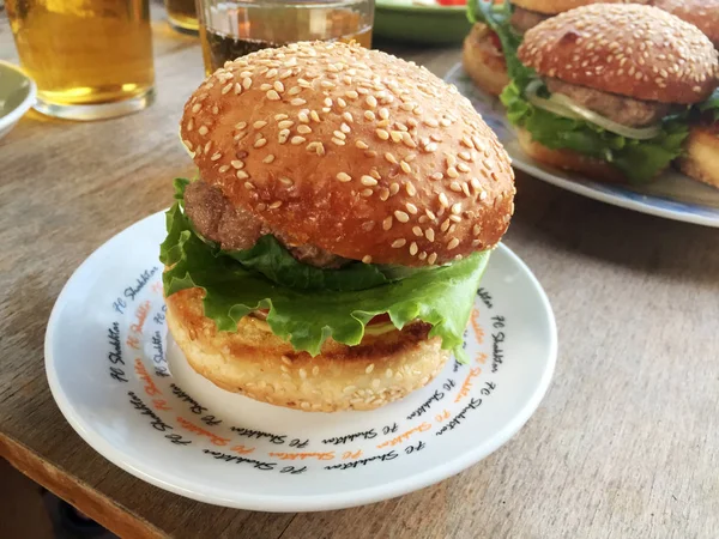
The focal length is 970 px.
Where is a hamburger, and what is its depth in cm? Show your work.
Location: (330, 225)
Edge pixels: (272, 401), (384, 56)
Span in the image = √((384 - 272)² + (401 - 56)²) = 363 px
Actual span ≈ 10.4 cm
Depth = focal length · actual span / span in the image = 970 · 10.4 / 363 = 27.8 cm
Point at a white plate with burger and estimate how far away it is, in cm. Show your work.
Location: (312, 303)
Edge pixels: (103, 454), (499, 149)
Span in the image = √((499 - 103)² + (454 - 149)²) = 500 px
Actual span ≈ 14.3 cm
Depth = focal length · actual span / span in the image = 970 · 14.3 / 500 = 27.7 cm
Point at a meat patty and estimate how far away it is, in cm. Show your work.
Location: (242, 226)
Edge pixels: (185, 200), (337, 267)
Span in the image = √((337 - 185)² + (267 - 200)²) = 166 px
Actual span ≈ 4.8 cm
Depth = focal length · actual span / span in the image = 970 · 4.8 / 166 = 28.0 cm
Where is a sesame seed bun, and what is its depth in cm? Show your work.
Location: (351, 155)
Edge pixels: (188, 102), (512, 205)
Span in the image = √((512 - 188)² + (205 - 102)²) = 340 px
Actual span ≈ 9.4 cm
Depth = focal length · actual span / span in the image = 970 · 9.4 / 340 = 26.8 cm
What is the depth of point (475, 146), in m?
0.281
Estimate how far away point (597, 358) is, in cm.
33.0
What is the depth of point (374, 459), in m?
0.265
